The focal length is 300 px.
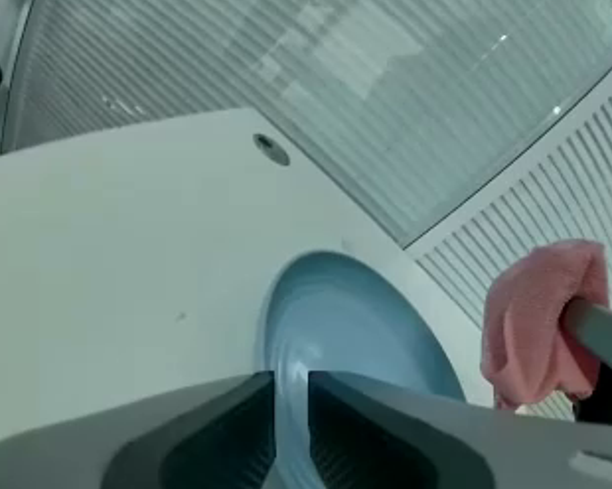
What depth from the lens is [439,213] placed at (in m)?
0.52

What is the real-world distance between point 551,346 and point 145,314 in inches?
9.83

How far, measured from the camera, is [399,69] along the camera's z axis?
1.405 ft

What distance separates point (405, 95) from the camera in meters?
0.45

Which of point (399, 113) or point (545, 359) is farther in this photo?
point (399, 113)

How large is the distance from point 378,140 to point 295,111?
0.504 ft

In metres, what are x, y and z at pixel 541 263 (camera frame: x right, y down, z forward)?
(0.144, 0.012, 0.156)

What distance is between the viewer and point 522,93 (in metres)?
0.40

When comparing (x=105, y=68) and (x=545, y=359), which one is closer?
(x=545, y=359)

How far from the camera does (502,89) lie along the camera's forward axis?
0.41m

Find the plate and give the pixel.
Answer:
(352, 324)

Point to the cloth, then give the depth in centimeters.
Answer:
[530, 316], 16.3 centimeters

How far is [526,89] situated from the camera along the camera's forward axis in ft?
1.29

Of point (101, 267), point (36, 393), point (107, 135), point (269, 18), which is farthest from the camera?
point (269, 18)

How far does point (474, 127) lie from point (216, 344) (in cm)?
50.4

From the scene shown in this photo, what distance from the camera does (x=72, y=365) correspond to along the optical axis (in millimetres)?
113

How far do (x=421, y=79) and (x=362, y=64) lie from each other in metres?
0.10

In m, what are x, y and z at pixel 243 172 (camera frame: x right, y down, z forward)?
(-0.070, -0.081, 0.324)

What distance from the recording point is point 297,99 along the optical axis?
48.4cm
